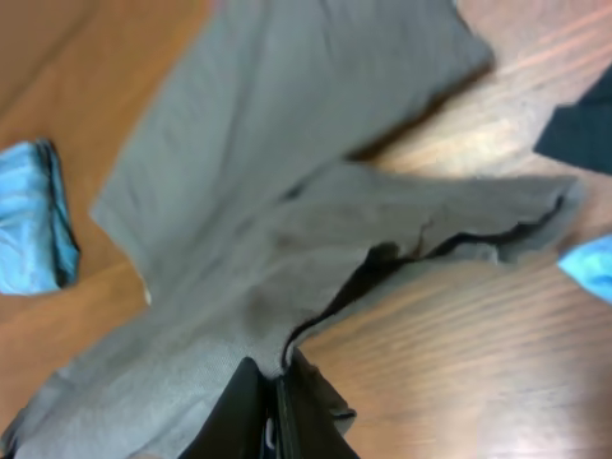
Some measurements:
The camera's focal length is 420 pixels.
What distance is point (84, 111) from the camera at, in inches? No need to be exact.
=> 25
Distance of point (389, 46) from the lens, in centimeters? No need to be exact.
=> 39
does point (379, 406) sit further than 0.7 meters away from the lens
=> nope
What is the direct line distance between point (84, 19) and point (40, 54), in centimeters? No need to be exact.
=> 11
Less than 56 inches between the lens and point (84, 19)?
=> yep
